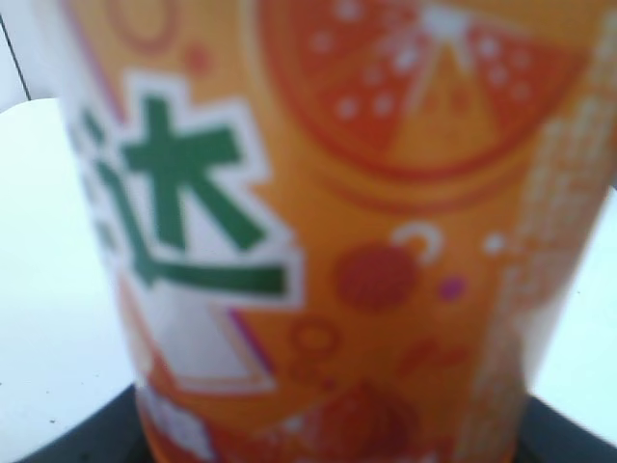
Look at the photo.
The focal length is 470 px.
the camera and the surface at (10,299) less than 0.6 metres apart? yep
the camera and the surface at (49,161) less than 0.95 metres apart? yep
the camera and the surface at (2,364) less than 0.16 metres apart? nope
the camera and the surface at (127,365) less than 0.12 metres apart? nope
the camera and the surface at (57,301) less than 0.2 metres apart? nope
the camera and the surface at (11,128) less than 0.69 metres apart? yep
